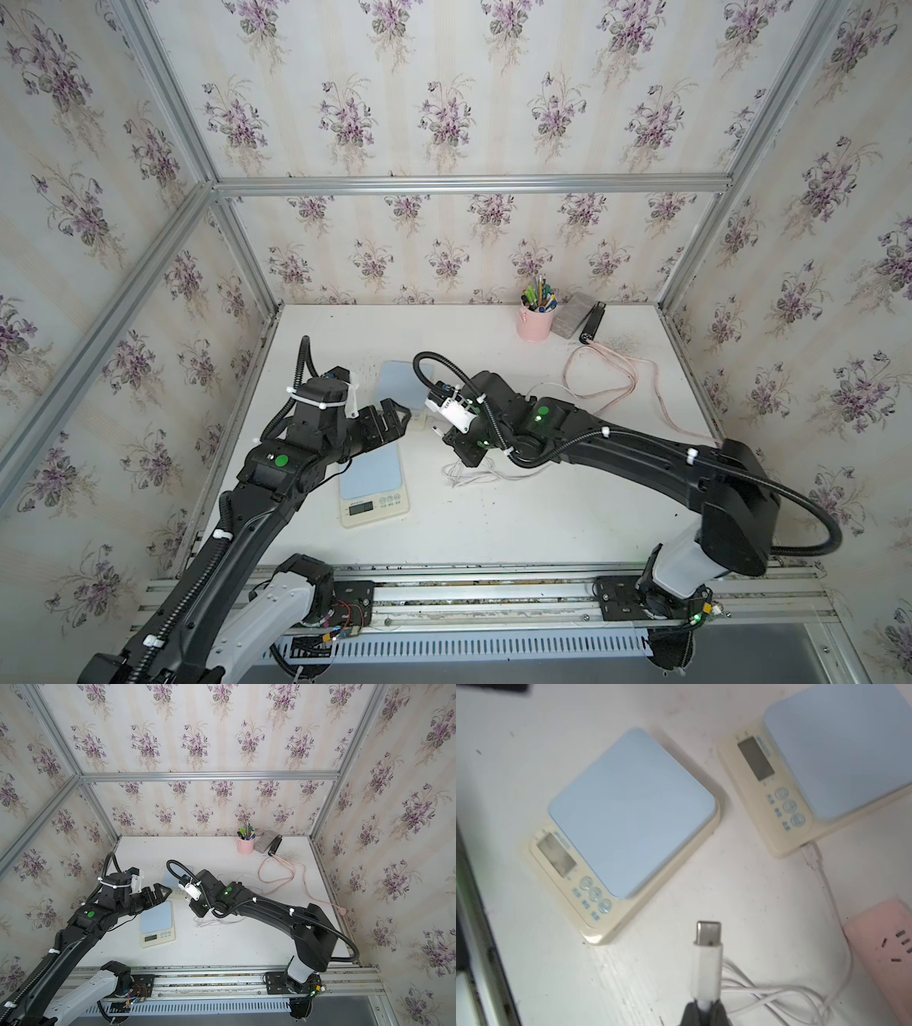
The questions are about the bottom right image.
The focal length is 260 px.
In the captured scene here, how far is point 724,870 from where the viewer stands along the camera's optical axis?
0.257 metres

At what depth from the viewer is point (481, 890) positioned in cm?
29.6

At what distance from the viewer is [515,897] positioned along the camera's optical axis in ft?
0.942

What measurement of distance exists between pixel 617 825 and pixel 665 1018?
0.168 m

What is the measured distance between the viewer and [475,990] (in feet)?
0.890

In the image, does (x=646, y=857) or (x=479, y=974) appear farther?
(x=479, y=974)

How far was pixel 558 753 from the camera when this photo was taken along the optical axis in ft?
1.087

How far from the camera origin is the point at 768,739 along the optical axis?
267 mm

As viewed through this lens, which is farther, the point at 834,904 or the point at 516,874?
the point at 516,874

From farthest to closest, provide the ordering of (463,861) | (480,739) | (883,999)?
(480,739) > (463,861) > (883,999)

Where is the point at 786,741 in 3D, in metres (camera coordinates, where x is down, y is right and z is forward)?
(-0.101, 0.099, 0.250)

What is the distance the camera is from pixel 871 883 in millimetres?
228

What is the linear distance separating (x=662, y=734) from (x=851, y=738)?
0.198 m

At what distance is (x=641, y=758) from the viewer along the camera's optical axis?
0.883 feet

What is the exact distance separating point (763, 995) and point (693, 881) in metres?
0.115

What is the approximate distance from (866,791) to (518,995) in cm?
36.6

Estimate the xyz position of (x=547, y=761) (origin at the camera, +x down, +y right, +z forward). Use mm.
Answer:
(-103, -160, 331)

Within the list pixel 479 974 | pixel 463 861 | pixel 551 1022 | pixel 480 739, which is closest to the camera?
pixel 551 1022

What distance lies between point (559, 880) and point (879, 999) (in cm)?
30.2

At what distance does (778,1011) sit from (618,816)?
213 mm

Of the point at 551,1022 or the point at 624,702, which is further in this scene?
the point at 624,702

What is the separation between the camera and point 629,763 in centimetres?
27.0

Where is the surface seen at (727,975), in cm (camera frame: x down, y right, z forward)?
(10.1, 4.0, 22.7)
